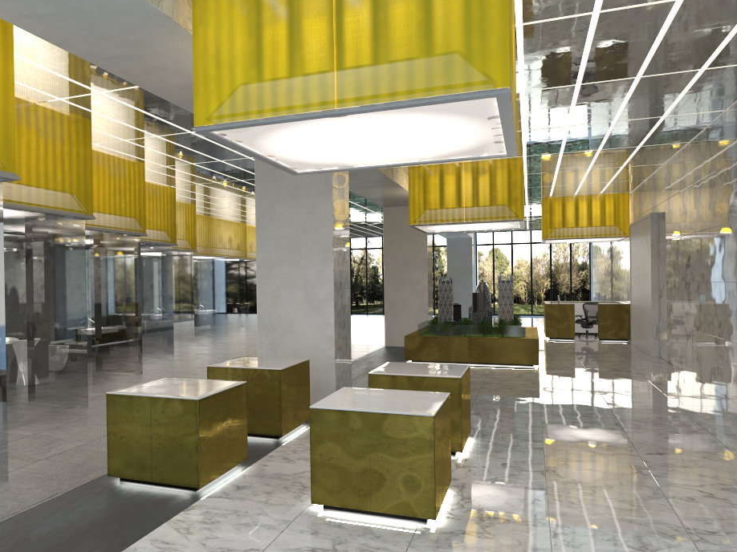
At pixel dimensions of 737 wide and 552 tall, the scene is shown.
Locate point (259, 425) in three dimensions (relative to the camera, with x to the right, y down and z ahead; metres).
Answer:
(-1.70, 2.37, 10.74)

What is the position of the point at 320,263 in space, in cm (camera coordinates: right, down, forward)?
(-94, -24, 1373)

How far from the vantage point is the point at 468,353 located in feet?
70.1

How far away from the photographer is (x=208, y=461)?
26.2 ft

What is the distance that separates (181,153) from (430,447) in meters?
12.4

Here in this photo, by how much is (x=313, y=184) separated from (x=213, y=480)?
23.0 feet

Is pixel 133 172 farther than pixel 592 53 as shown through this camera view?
Yes

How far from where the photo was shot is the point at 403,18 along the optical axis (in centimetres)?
669

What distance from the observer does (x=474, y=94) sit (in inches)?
258

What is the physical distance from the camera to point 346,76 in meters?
6.79

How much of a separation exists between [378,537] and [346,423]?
3.81 ft

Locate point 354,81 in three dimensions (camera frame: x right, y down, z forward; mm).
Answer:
(-143, -1861, 6775)

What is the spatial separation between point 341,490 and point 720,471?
17.8 ft

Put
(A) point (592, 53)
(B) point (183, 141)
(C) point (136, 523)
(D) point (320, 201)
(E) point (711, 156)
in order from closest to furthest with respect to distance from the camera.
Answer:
1. (C) point (136, 523)
2. (A) point (592, 53)
3. (D) point (320, 201)
4. (B) point (183, 141)
5. (E) point (711, 156)

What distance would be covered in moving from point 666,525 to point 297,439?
16.7ft

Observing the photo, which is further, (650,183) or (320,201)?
(650,183)

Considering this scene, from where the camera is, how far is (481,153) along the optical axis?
9.64m

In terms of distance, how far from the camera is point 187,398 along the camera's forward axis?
7770 mm

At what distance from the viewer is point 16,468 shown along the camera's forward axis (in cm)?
843

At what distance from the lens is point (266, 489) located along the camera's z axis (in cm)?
821

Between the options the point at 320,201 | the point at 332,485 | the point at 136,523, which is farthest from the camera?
the point at 320,201

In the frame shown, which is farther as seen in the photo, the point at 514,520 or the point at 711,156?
the point at 711,156

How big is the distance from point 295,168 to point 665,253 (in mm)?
16569
